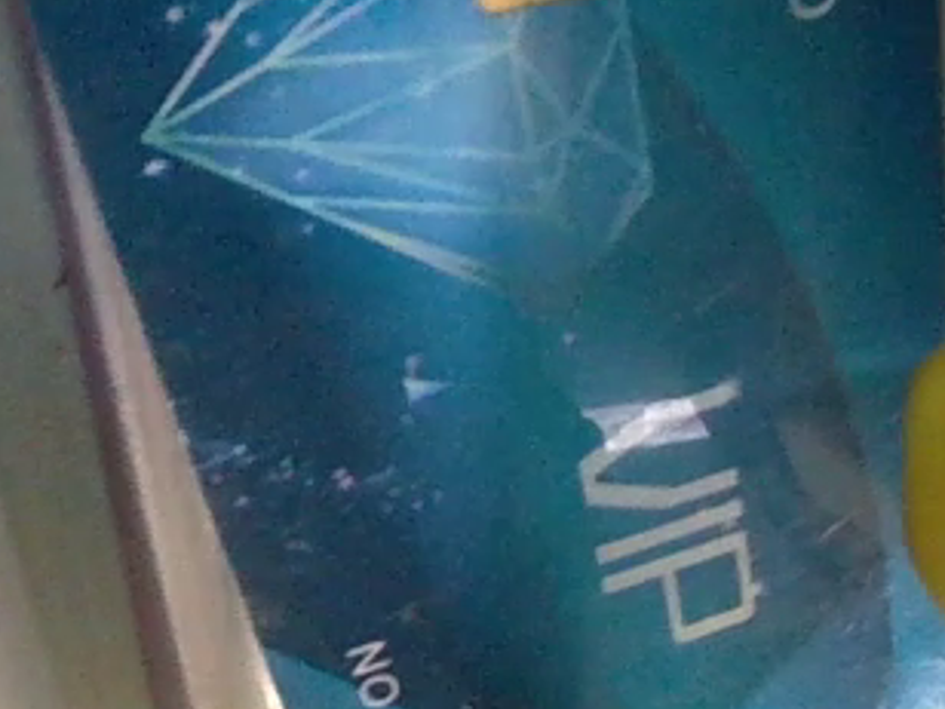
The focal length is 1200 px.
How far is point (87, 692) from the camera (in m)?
0.082
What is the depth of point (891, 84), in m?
0.078
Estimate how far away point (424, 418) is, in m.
0.076
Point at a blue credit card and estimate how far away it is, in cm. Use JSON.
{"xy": [486, 32], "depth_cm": 6.8}
